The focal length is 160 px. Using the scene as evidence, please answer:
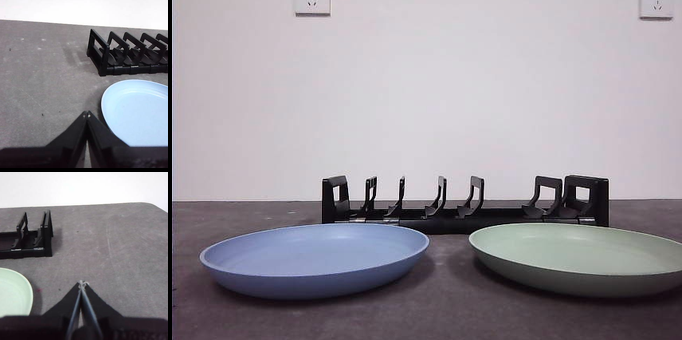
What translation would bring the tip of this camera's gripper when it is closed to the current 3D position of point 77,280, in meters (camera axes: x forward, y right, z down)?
(0.179, -0.012, 0.023)

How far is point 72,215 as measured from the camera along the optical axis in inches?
24.31

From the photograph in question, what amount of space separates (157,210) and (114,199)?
19.3cm

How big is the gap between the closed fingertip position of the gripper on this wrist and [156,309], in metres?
0.179

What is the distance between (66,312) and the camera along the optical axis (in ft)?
0.269

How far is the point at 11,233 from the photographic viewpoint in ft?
1.453

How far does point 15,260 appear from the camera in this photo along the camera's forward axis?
1.213ft

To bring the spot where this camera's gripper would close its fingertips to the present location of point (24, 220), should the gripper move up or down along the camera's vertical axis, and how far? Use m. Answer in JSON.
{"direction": "up", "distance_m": 0.121}

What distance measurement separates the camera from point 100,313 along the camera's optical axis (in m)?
0.082

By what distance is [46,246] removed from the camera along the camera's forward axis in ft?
1.212

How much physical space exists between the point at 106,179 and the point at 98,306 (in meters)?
0.697

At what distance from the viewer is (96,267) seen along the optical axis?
345 millimetres

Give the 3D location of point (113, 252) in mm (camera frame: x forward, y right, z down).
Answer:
(397, 73, -9)

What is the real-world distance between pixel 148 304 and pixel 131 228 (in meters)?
0.307

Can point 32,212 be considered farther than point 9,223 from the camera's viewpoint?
Yes

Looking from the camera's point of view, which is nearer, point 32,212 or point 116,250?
point 116,250

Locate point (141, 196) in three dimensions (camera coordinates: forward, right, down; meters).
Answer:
(0.736, 0.265, -0.274)

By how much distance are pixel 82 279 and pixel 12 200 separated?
22.25 inches

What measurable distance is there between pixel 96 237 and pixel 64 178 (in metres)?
0.355

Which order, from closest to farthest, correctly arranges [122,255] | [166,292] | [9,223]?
[166,292] → [122,255] → [9,223]

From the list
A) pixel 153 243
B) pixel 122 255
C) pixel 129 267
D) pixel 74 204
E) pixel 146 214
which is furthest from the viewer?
pixel 74 204

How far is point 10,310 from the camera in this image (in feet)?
0.833

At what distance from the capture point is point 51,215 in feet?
2.028

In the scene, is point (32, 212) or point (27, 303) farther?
point (32, 212)

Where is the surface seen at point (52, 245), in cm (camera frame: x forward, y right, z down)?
(42.7, -8.5, -2.8)

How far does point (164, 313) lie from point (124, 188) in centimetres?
60.4

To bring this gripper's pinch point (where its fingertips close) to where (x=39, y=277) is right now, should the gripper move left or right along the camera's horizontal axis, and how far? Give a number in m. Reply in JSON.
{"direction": "left", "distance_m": 0.089}
